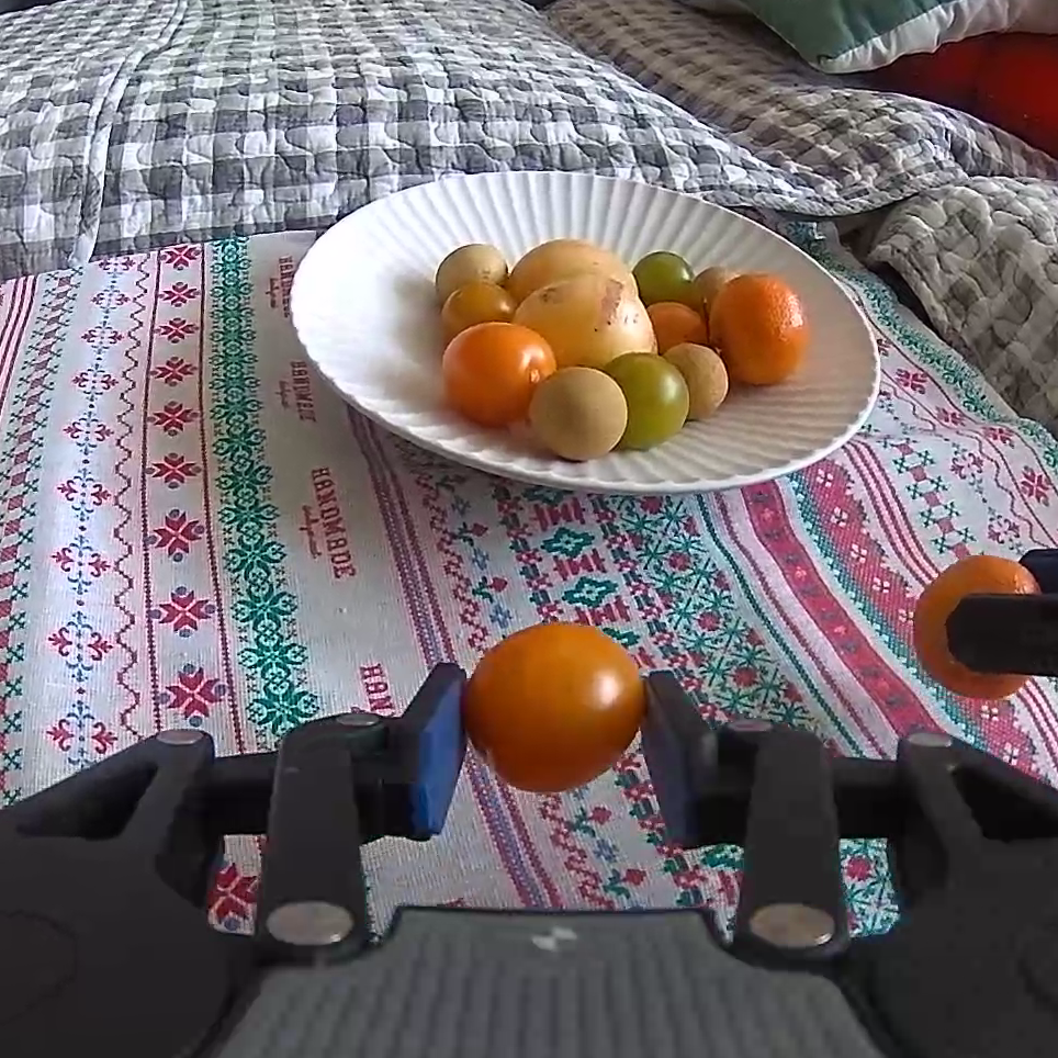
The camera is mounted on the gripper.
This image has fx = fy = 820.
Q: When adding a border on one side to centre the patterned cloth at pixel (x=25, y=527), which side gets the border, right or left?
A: Left
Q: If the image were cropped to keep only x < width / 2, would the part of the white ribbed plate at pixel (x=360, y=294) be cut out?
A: No
